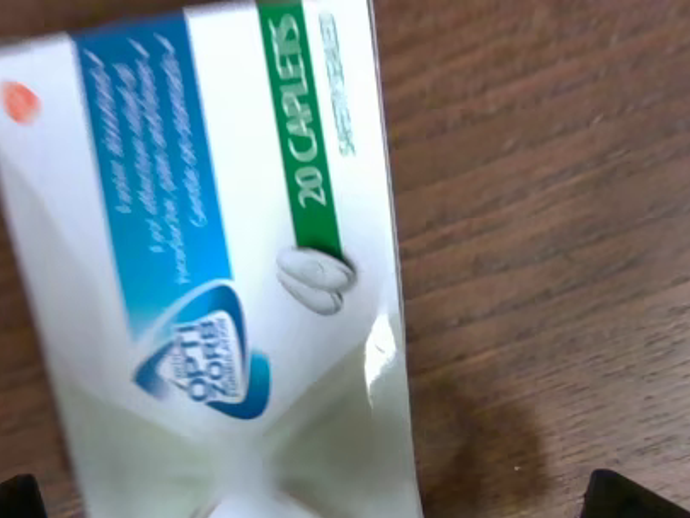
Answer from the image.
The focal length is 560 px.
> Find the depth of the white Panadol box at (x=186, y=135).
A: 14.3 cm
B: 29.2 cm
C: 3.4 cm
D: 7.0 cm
D
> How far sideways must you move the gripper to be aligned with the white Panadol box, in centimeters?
1.6 cm left
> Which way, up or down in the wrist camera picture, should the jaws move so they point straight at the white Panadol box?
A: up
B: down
A
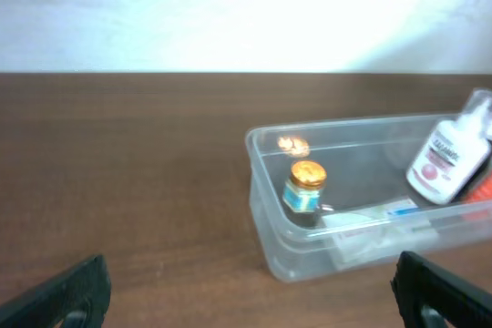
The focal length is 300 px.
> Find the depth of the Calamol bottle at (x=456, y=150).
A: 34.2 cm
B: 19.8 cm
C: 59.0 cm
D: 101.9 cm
A
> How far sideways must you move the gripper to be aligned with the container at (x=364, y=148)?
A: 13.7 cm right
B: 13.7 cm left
A
